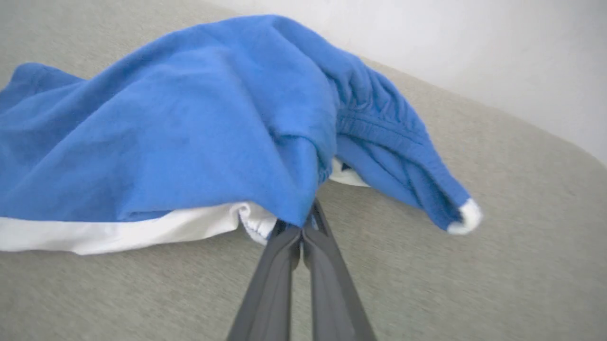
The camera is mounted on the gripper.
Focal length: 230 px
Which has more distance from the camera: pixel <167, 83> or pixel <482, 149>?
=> pixel <482, 149>
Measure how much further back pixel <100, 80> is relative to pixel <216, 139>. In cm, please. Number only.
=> 3.8
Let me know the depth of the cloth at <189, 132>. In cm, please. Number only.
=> 11.9
